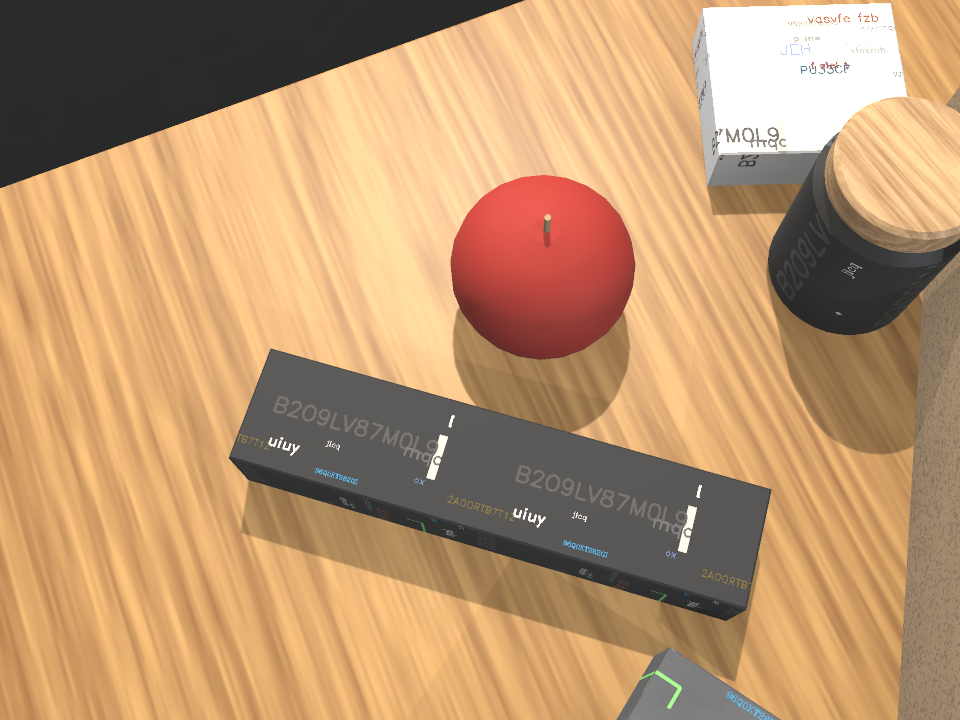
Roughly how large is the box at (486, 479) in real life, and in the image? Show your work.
Real size ≈ 20.0 cm
Edge pixels: (246, 411), (756, 557)
Apparent size = sqrt((756 - 246)^2 + (557 - 411)^2) = 530 px
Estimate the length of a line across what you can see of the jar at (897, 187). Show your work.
Real size ≈ 10.3 cm
Edge pixels: (819, 328), (943, 105)
Apparent size = sqrt((943 - 819)^2 + (328 - 105)^2) = 255 px
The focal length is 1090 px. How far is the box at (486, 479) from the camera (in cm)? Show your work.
Distance from the camera = focal length * real size / apparent size = 1090 * 20.0 / 530 = 41.1 cm
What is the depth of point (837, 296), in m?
0.434
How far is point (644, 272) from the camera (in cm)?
48.1
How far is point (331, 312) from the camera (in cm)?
47.6
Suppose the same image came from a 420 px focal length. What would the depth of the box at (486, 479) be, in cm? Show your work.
Distance from the camera = focal length * real size / apparent size = 420 * 20.0 / 530 = 15.8 cm
